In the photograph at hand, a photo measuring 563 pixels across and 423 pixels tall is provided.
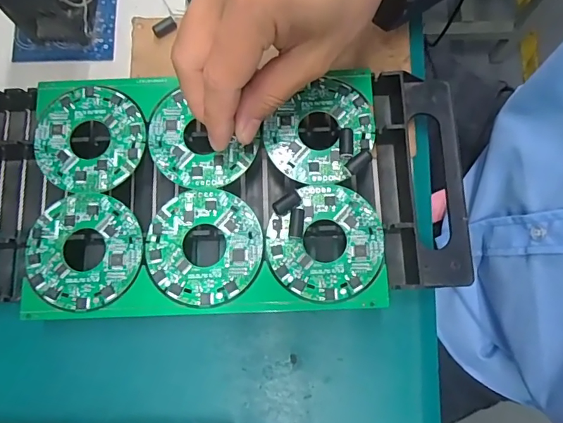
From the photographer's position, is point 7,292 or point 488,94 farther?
point 488,94

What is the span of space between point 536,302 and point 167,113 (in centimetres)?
31.0

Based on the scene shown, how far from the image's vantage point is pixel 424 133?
301 mm

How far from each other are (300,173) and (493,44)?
1.031 meters

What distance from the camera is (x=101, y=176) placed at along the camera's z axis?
10.61 inches

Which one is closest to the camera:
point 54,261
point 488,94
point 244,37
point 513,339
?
point 244,37

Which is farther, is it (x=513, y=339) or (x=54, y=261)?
(x=513, y=339)

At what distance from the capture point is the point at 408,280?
0.283 meters

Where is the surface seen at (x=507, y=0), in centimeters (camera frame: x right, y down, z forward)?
(60.2, -56.1, 116.4)

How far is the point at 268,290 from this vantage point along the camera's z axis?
25.4 cm

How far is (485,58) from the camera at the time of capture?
1.105 metres

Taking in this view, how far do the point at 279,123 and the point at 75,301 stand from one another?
161mm

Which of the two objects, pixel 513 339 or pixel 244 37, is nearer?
pixel 244 37

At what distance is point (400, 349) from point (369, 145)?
0.426 ft

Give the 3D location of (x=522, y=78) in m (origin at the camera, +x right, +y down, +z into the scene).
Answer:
(0.611, -0.336, 1.109)

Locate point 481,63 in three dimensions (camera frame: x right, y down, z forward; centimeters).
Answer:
(50.8, -37.6, 110.9)

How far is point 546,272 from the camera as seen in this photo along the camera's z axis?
13.17 inches

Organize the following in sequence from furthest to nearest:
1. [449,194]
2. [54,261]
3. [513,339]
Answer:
1. [513,339]
2. [449,194]
3. [54,261]

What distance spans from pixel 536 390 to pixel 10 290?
15.26 inches

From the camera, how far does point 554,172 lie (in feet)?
1.080

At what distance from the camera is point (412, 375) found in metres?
0.274

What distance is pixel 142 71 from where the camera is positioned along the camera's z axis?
12.66 inches

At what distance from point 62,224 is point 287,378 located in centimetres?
16.9
